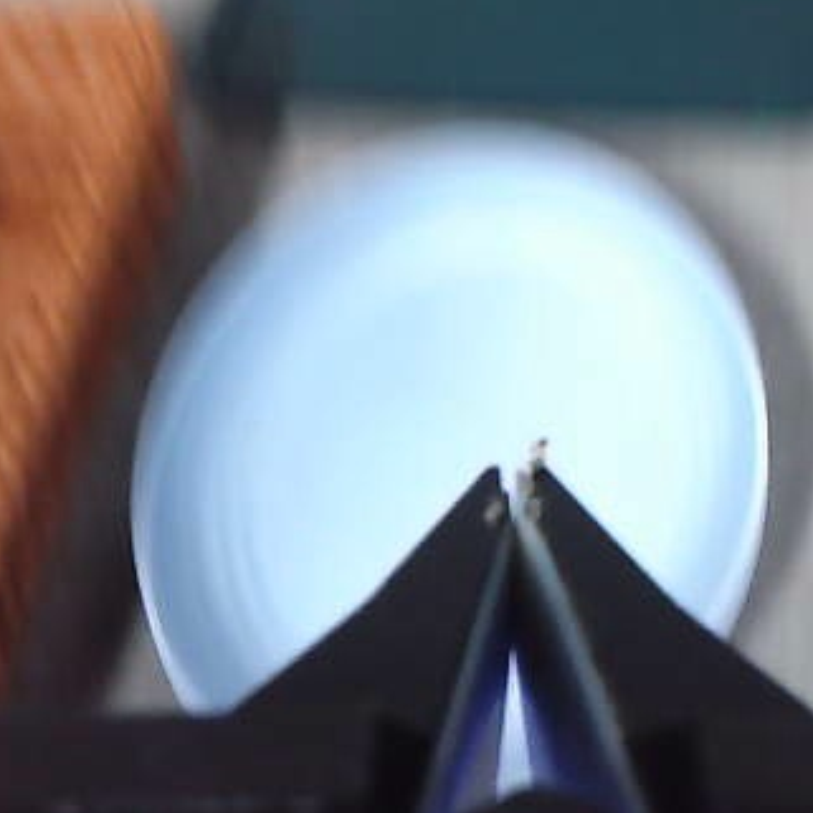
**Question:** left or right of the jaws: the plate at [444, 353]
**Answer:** left

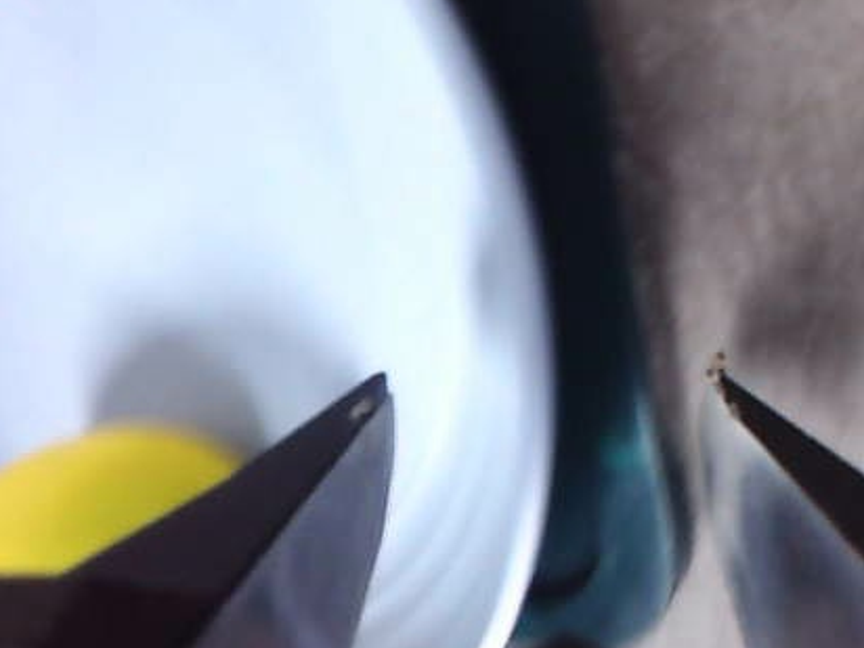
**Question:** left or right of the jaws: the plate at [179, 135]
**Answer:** left

